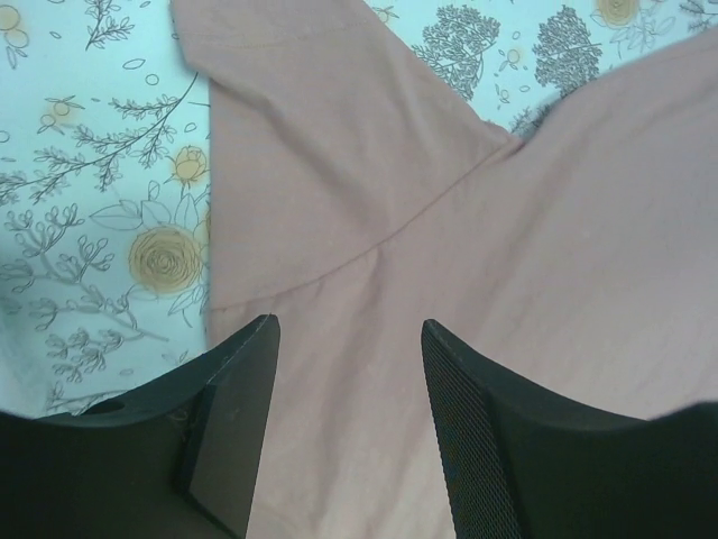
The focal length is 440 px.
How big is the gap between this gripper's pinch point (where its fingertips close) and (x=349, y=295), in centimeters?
13.5

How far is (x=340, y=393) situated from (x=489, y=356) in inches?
4.51

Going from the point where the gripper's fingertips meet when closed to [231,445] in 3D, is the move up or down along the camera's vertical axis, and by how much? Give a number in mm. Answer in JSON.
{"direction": "down", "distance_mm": 20}

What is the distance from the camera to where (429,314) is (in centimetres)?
30.3

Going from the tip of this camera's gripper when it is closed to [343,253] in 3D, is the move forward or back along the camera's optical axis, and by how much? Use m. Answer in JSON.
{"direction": "forward", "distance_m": 0.130}

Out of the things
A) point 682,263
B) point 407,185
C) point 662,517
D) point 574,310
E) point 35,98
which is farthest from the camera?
point 682,263

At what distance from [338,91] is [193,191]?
0.104 metres

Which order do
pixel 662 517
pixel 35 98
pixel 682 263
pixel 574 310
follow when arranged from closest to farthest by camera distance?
1. pixel 662 517
2. pixel 35 98
3. pixel 574 310
4. pixel 682 263

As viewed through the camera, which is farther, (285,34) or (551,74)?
(551,74)

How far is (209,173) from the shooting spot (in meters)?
0.250

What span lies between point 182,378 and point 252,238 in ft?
0.582

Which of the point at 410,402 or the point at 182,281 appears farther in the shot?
the point at 410,402

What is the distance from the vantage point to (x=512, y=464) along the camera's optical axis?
0.065 meters

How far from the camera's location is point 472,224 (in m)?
0.303

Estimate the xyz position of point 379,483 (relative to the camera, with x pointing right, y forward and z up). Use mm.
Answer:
(21, 309, -148)

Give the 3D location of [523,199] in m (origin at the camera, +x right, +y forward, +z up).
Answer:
(0.123, 0.312, 0.053)

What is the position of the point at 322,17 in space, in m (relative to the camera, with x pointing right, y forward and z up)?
(-0.016, 0.256, 0.150)

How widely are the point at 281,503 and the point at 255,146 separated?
22.9 centimetres

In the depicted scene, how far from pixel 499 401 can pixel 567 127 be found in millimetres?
299

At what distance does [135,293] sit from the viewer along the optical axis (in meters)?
0.247

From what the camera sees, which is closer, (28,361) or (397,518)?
(28,361)

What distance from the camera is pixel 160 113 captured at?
23.9 centimetres

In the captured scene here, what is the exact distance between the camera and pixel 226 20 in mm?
241

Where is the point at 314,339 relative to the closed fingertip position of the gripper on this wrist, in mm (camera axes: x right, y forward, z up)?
(-21, 132, -24)

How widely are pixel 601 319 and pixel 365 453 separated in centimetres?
21.5

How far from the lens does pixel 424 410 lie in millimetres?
312

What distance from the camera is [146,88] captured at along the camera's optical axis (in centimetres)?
23.5
